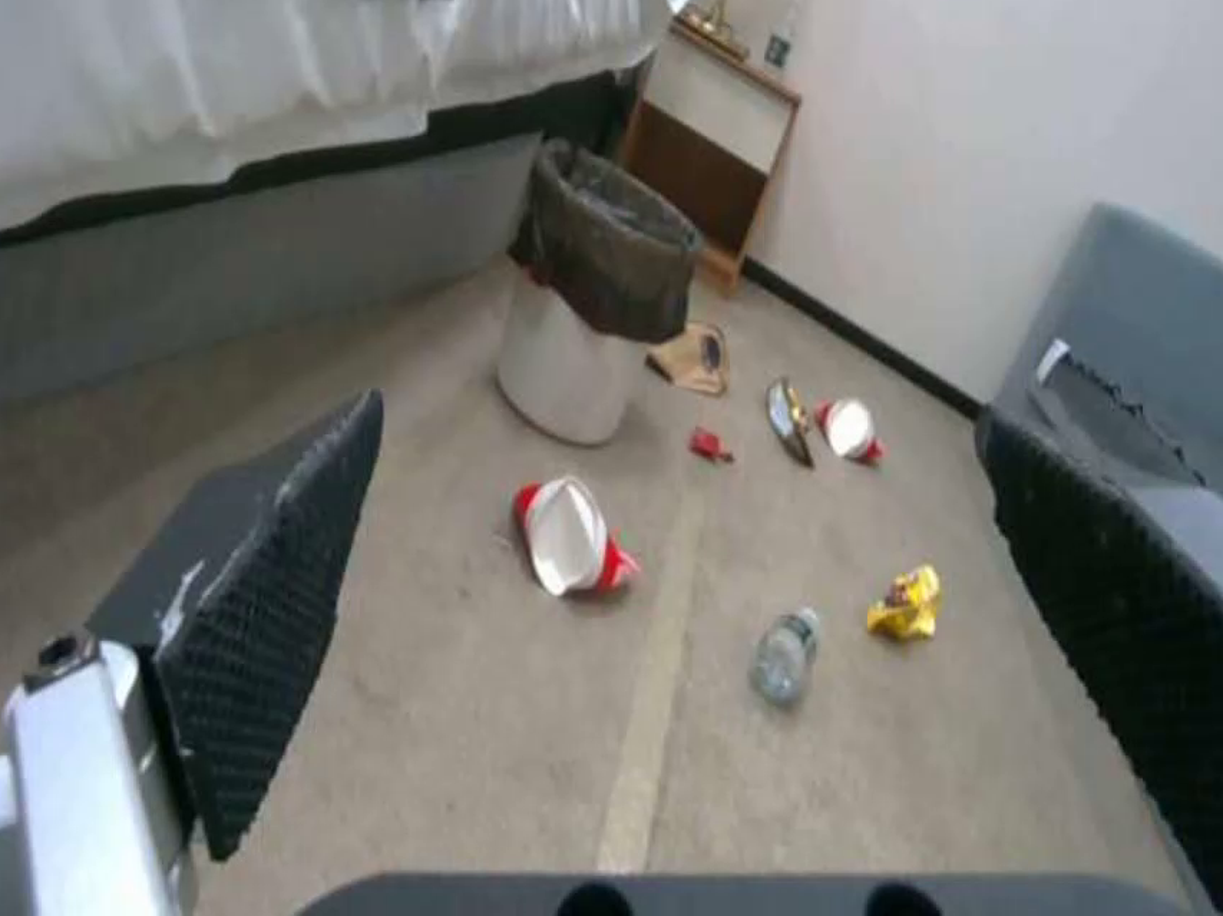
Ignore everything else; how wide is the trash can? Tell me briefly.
roughly 0.236 meters
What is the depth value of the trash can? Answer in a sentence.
The depth is 0.889 meters.
